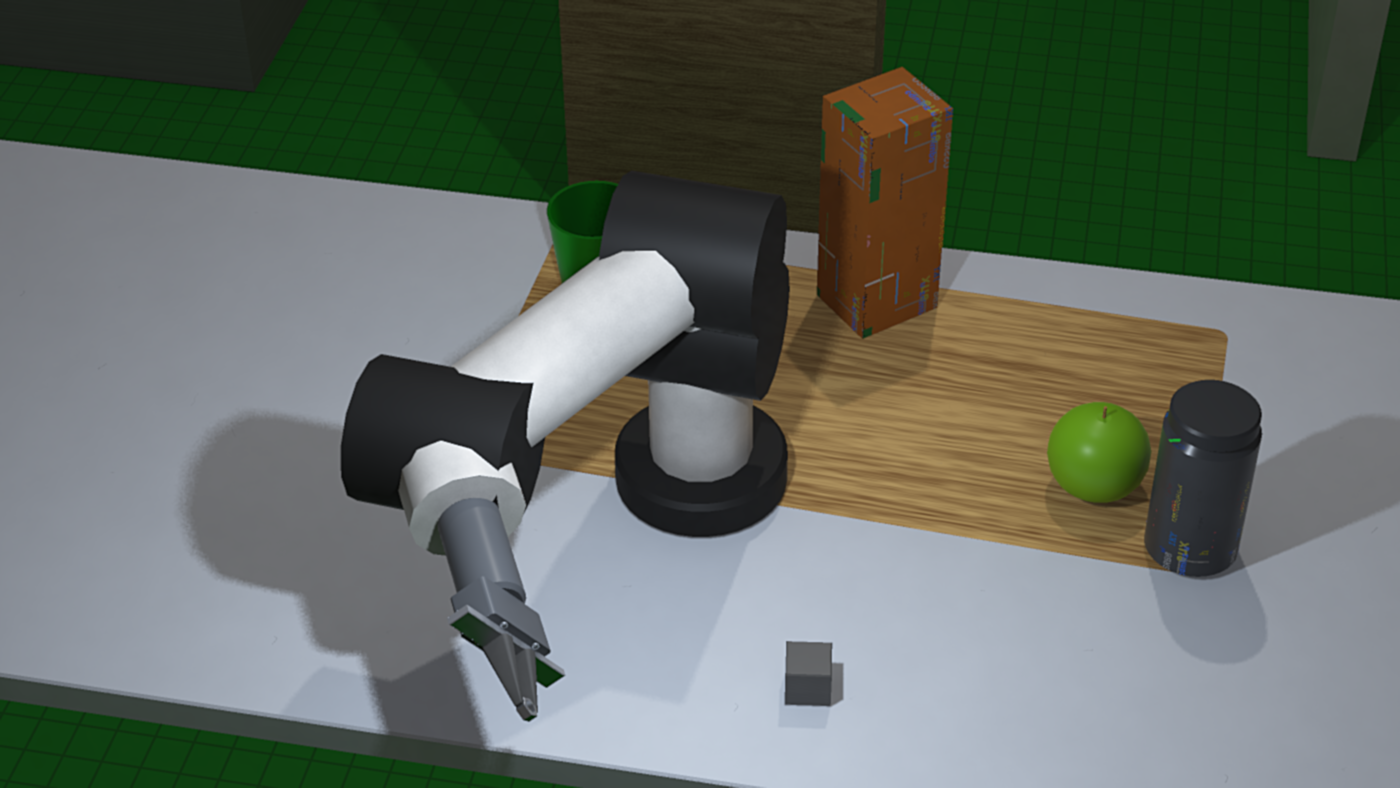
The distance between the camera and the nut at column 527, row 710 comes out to 146 cm.
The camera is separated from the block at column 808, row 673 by 167 cm.
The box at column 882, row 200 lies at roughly 190 cm from the camera.
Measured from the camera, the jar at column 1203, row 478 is 170 cm away.
